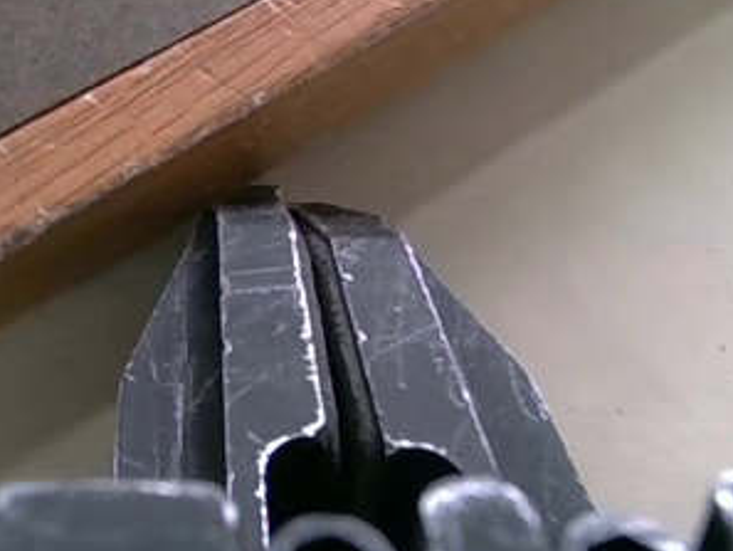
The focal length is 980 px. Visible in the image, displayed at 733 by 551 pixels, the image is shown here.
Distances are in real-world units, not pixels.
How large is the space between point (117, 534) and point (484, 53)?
0.304 ft

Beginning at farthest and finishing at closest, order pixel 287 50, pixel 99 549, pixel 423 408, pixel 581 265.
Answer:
pixel 581 265
pixel 287 50
pixel 423 408
pixel 99 549

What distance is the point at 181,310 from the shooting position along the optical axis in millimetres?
81

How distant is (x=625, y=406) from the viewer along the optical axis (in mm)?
111

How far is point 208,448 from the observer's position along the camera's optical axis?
6.5cm

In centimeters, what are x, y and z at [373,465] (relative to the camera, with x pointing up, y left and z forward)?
(-1.2, 0.0, 6.6)

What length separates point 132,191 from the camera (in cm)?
8.8

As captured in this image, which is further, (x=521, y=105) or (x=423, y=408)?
(x=521, y=105)

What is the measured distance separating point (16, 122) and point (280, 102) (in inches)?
0.98

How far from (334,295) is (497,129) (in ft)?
0.17

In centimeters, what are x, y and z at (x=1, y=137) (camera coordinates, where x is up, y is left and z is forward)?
(1.3, 3.3, 8.5)

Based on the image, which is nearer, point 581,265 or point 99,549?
point 99,549

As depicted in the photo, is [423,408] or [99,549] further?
[423,408]

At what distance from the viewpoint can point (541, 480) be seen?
6.6 cm

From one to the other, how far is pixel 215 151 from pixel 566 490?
46 mm

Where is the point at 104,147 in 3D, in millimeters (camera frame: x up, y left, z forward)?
(12, 24, 85)

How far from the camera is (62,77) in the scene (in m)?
0.09

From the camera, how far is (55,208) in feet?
0.27

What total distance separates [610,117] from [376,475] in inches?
2.97

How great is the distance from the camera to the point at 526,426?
0.07 meters

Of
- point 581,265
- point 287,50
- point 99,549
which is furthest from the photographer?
point 581,265

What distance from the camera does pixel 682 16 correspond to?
133 mm
